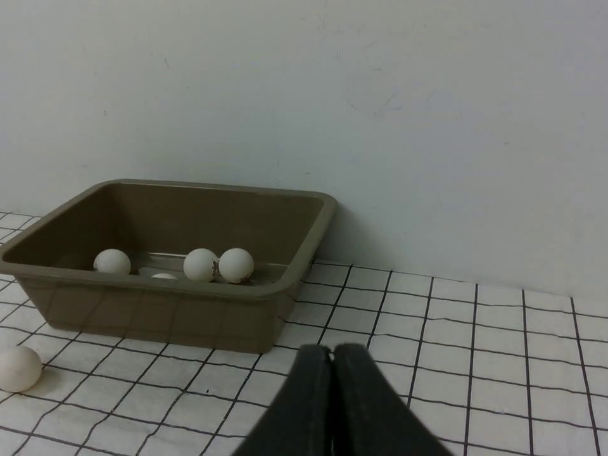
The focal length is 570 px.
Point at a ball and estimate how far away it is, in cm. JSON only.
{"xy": [18, 363], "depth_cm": 50.0}
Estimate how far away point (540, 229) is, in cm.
59.4
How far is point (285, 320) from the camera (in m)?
0.580
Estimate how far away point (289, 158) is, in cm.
66.2
